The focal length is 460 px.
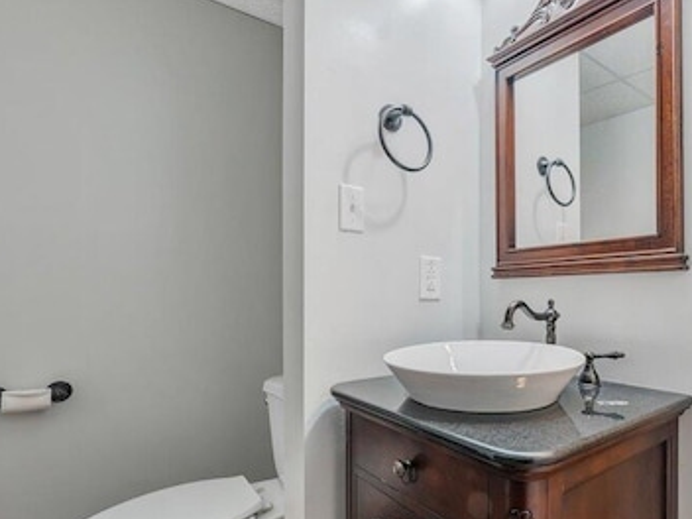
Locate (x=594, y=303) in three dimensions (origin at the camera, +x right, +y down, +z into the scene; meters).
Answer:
(0.64, 0.11, 1.07)

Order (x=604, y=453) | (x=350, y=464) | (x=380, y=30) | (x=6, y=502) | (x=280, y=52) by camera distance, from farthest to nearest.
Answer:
(x=280, y=52), (x=6, y=502), (x=380, y=30), (x=350, y=464), (x=604, y=453)

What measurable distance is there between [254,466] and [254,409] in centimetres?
25

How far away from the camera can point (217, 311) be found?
207cm

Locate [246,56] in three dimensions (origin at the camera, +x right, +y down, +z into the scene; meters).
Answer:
(-0.38, -0.86, 2.22)

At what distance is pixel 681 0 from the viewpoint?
0.94 metres

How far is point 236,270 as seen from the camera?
2.12 m

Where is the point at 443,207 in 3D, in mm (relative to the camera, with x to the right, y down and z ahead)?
(311, -154, 1391)

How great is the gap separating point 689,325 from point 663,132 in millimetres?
441

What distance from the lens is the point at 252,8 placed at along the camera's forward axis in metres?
2.21

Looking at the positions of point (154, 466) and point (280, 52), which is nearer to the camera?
point (154, 466)

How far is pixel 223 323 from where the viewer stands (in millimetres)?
2072

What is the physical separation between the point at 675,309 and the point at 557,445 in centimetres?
52

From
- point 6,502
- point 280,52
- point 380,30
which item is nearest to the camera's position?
point 380,30

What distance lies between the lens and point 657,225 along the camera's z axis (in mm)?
932

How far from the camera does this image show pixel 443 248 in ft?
4.52

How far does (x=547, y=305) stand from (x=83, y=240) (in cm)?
162

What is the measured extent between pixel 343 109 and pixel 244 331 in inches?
46.9

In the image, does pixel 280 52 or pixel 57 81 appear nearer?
pixel 57 81

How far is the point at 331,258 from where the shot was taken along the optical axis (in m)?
1.17

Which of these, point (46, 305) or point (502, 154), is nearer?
point (502, 154)

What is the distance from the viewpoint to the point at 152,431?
192 centimetres

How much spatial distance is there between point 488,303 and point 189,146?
1371 mm
